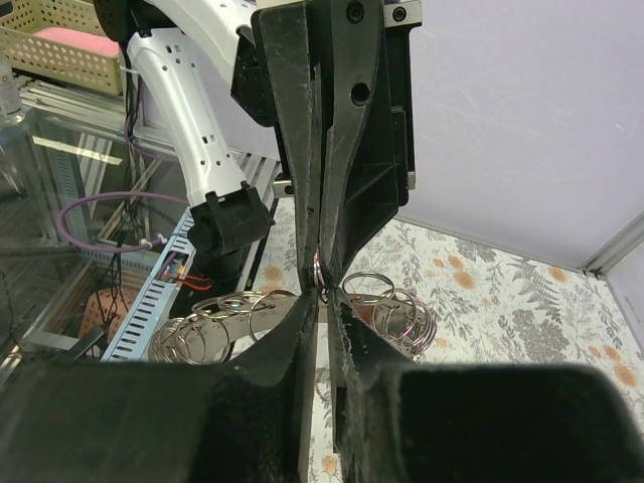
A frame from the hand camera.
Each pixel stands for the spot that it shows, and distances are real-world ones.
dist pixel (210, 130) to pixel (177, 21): 11.9 centimetres
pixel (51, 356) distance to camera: 43.9 centimetres
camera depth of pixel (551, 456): 2.9 centimetres
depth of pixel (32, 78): 76.5 centimetres
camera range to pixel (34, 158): 65.7 centimetres
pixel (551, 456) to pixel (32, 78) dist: 100.5 centimetres
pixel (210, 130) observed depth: 45.5 centimetres
